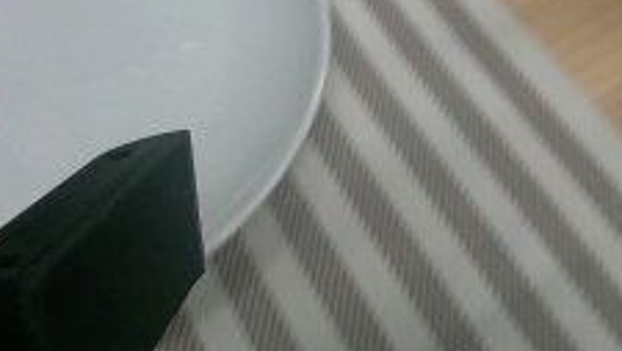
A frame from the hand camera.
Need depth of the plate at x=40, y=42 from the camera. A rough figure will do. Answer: The estimated depth of the plate at x=40, y=42 from the camera is 232 mm.
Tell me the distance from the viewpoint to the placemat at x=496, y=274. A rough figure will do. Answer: In this image, the depth of the placemat at x=496, y=274 is roughly 178 mm.
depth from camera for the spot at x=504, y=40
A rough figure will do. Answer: Measured from the camera, the spot at x=504, y=40 is 217 mm away.
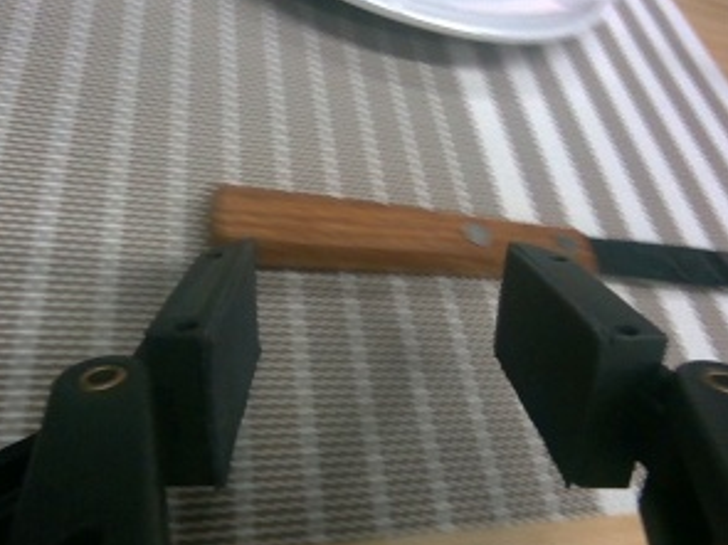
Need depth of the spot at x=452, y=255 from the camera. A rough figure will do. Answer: The estimated depth of the spot at x=452, y=255 from the camera is 129 mm.
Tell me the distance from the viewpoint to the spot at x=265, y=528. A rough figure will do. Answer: In this image, the depth of the spot at x=265, y=528 is roughly 92 mm.
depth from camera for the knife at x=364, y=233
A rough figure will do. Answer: Measured from the camera, the knife at x=364, y=233 is 122 mm away.
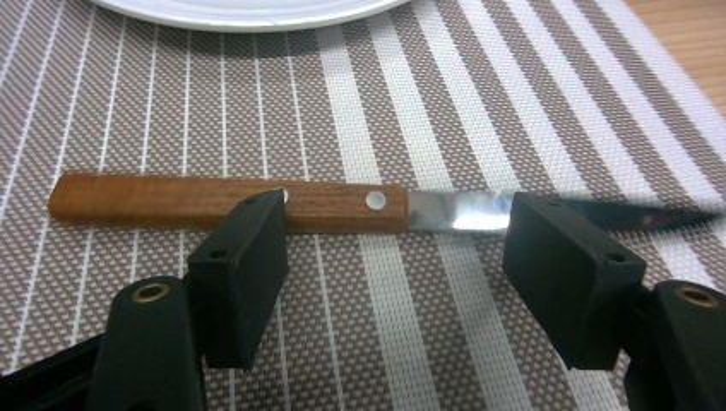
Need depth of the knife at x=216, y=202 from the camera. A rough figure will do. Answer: The estimated depth of the knife at x=216, y=202 from the camera is 93 mm.
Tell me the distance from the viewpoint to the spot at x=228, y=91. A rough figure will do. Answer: In this image, the depth of the spot at x=228, y=91 is roughly 135 mm.
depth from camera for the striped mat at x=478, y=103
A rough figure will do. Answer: Measured from the camera, the striped mat at x=478, y=103 is 140 mm away.
